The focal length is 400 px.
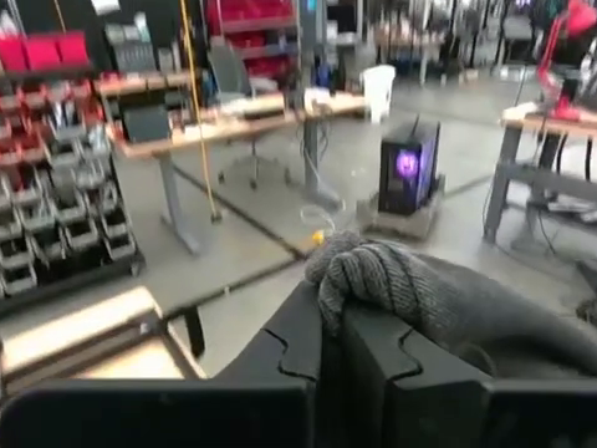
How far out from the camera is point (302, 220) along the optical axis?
3.293 m

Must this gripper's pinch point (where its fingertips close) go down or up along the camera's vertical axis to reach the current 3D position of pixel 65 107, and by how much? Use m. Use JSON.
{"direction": "up", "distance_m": 0.678}

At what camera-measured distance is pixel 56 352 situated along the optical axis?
78.8 centimetres

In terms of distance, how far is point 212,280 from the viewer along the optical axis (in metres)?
2.587

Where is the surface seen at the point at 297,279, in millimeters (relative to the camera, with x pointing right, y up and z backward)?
(-8, -355, -2576)

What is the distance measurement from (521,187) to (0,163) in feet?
10.654

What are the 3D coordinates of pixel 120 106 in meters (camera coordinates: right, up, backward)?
(-1.111, 0.730, -2.440)

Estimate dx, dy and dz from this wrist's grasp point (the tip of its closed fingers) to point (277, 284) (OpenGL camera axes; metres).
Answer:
(-0.140, -0.364, -2.434)

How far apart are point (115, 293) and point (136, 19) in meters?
3.542

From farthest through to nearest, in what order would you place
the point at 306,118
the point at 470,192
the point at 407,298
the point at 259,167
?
the point at 259,167 → the point at 470,192 → the point at 306,118 → the point at 407,298

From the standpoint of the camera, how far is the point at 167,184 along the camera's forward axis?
2.918 metres

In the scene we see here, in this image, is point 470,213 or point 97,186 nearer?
point 97,186

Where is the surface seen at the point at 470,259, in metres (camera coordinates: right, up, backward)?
(1.131, -0.234, -2.683)

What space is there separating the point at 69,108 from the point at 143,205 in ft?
4.937

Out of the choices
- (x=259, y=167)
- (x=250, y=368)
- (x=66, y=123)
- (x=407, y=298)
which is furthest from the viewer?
(x=259, y=167)

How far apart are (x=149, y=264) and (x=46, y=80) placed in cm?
128.9

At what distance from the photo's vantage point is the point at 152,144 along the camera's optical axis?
8.274 feet

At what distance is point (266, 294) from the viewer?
8.054ft

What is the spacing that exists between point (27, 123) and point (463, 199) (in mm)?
3188

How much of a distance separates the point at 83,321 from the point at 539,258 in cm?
271.4

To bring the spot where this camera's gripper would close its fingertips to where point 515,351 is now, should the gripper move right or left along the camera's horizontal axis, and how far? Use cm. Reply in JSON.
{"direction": "right", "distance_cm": 5.0}

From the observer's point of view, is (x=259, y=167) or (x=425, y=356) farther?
(x=259, y=167)

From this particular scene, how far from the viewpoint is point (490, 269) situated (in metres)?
2.576

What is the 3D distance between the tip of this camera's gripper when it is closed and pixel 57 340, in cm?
91.4

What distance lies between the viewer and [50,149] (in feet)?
7.244

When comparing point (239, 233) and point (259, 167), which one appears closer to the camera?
point (239, 233)

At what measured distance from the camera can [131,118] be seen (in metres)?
2.453
